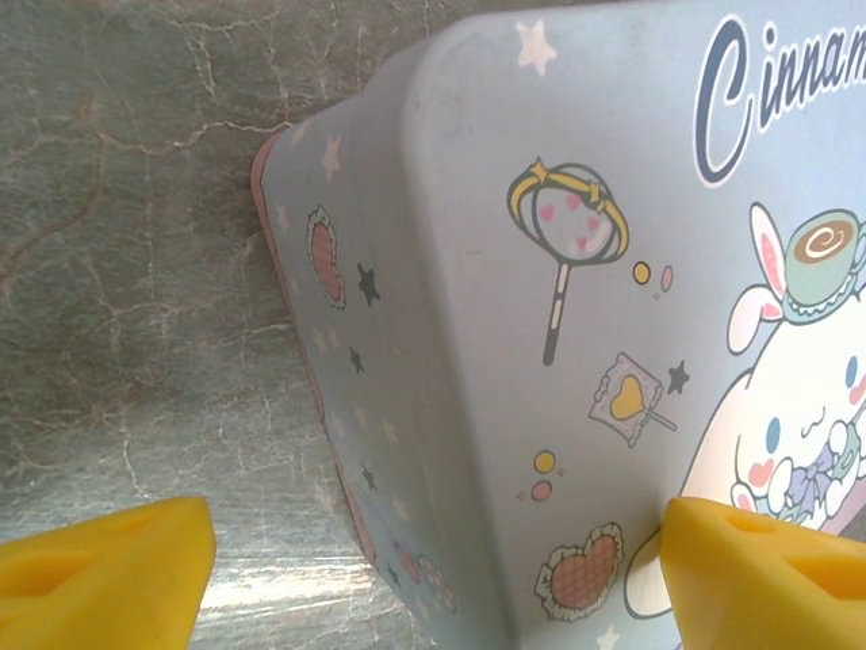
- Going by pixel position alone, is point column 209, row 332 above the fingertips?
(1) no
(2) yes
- 2
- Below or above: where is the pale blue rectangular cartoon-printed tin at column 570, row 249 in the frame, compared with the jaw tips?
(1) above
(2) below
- 1
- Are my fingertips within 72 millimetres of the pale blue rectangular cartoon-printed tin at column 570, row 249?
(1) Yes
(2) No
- 1
